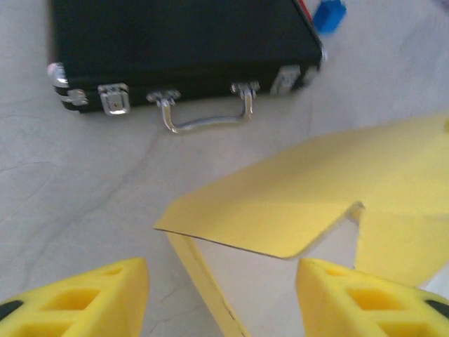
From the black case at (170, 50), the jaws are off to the right as seen in the photo.
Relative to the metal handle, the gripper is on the right.
